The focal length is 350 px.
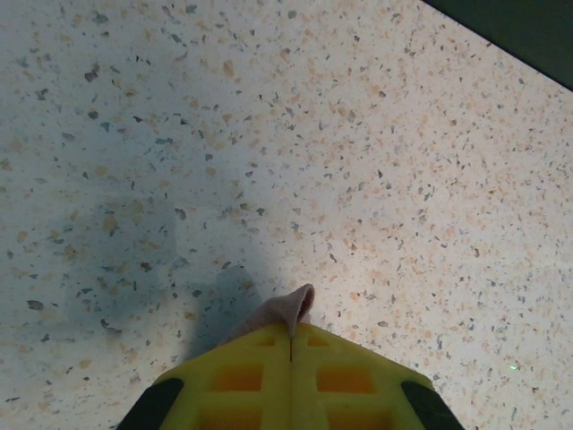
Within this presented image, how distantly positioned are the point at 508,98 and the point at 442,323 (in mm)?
118

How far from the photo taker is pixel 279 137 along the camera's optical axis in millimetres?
122

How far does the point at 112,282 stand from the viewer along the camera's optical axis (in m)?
0.10

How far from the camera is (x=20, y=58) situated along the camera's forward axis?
92 millimetres

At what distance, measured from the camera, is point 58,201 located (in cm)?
9.4

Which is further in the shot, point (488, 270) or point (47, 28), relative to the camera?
point (488, 270)

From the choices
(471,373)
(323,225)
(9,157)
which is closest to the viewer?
(9,157)

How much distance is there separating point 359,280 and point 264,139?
0.06 meters

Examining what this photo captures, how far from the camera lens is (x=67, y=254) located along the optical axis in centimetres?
9.4

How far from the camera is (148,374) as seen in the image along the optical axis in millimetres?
101

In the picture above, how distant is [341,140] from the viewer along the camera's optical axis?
0.13 m

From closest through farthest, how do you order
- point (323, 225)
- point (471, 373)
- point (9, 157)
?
point (9, 157) < point (323, 225) < point (471, 373)

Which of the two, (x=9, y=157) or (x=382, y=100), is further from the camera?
(x=382, y=100)

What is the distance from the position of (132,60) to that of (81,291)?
0.225ft

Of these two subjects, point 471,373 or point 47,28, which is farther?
point 471,373

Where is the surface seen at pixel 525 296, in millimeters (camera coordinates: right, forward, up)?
(121, 174, -41)

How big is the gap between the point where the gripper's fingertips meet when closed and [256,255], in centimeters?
3.3

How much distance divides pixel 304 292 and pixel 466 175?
0.11 meters

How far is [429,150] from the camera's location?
15.1cm

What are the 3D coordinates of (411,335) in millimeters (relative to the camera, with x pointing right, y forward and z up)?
(51, 142, -50)

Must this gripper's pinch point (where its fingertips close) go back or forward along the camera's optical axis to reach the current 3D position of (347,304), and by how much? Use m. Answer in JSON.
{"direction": "forward", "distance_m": 0.037}

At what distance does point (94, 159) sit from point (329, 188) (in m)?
0.08

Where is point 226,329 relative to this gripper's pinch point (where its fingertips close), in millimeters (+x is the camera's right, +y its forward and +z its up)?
(-21, 18, -2)

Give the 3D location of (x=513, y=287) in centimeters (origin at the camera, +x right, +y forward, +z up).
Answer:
(11.2, 17.0, -3.6)

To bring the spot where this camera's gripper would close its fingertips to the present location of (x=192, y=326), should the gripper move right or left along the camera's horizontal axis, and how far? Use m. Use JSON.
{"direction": "left", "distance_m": 0.030}

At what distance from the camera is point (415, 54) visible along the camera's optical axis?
0.492ft

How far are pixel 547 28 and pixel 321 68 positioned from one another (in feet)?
0.38
